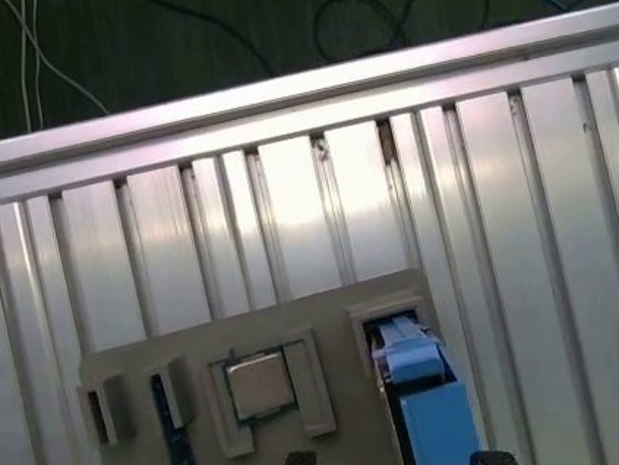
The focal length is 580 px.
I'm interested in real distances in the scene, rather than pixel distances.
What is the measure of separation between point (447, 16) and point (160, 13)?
1.939 ft

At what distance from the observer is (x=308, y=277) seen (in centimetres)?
34.3

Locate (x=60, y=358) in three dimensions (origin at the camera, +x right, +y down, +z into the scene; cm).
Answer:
(-14.7, 7.5, 35.2)

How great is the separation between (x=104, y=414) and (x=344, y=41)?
3.372ft

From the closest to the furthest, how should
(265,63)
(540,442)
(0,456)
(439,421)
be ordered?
1. (439,421)
2. (540,442)
3. (0,456)
4. (265,63)

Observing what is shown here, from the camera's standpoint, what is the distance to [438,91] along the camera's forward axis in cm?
34.2

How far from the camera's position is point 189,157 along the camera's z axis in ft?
1.158

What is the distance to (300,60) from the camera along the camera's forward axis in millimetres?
1207

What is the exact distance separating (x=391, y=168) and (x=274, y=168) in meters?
0.070

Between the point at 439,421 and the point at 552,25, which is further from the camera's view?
the point at 552,25

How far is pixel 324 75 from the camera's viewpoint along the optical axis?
0.348 metres

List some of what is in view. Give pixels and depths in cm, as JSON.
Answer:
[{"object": "shiny metal chip", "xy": [259, 386], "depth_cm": 32.3}, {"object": "matt grey plastic holder", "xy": [349, 310], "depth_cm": 32.6}, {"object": "table", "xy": [596, 261], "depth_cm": 33.0}, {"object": "disk", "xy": [432, 421], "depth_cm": 17.6}]

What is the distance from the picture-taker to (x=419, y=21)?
3.910 feet

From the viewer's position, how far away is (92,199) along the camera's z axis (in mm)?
356

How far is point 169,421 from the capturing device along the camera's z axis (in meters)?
0.315

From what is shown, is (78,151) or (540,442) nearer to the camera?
(540,442)

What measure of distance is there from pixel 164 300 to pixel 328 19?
38.91 inches

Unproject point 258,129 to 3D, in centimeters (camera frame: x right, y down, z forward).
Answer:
(-3.0, -6.1, 34.9)
